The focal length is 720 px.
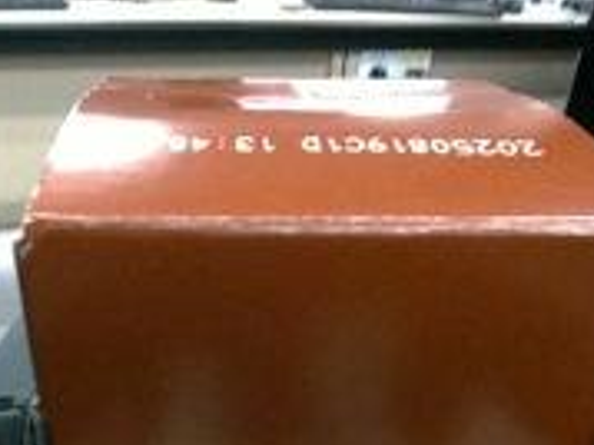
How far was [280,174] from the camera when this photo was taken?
67 mm

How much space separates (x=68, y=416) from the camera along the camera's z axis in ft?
0.219

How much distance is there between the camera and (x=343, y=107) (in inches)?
3.21

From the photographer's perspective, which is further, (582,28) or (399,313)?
(582,28)

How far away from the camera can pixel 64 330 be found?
6.3 cm

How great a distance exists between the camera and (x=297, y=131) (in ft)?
0.246

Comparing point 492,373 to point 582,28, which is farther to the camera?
point 582,28

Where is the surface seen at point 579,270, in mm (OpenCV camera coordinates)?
(25, 4, 66)

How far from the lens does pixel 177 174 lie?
6.6 cm

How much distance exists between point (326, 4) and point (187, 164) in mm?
1654

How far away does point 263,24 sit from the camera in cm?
101.3

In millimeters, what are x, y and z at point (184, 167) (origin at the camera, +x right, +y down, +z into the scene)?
(-11, -5, 67)

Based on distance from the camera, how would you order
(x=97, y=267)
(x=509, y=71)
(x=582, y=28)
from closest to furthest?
(x=97, y=267), (x=582, y=28), (x=509, y=71)

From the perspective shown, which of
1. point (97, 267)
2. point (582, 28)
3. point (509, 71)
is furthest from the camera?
point (509, 71)

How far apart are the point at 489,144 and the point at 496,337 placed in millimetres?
20

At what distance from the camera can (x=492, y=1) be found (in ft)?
5.929

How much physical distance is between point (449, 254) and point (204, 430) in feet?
0.094

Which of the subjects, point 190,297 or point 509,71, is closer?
point 190,297

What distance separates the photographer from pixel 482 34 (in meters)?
1.141

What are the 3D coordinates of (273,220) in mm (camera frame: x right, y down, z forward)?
(-2, 0, 61)
